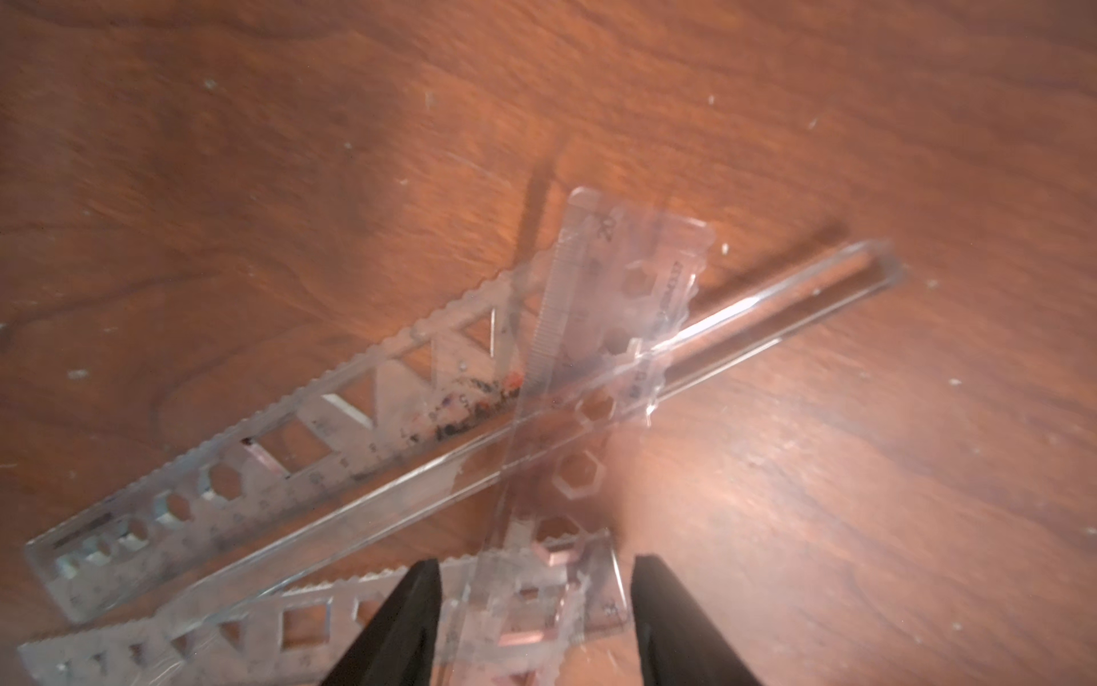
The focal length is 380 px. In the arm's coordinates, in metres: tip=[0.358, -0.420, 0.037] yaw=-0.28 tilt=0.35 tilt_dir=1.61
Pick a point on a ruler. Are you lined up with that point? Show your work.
Ruler: pixel (569, 601)
Going straight down, the gripper lands at: (549, 523)
Gap right in the image ≈ 0.006 m
Gap up in the image ≈ -0.024 m
Image right, in the arm's axes = (cos(yaw), sin(yaw)) = (cos(-0.28), sin(-0.28)) = (0.961, -0.276)
Image up, in the arm's axes = (-sin(yaw), cos(yaw)) = (0.276, 0.961)
Move = gap right × image right + gap up × image up = 0.006 × (0.961, -0.276) + (-0.024) × (0.276, 0.961) = (-0.001, -0.025) m
Target = tip + move = (0.358, -0.420) + (-0.001, -0.025) = (0.357, -0.445) m
Length of the move = √((-0.001)² + (-0.025)²) = 0.025 m
Lined up (within 0.02 m)? 0.025 ≥ 0.02, so no
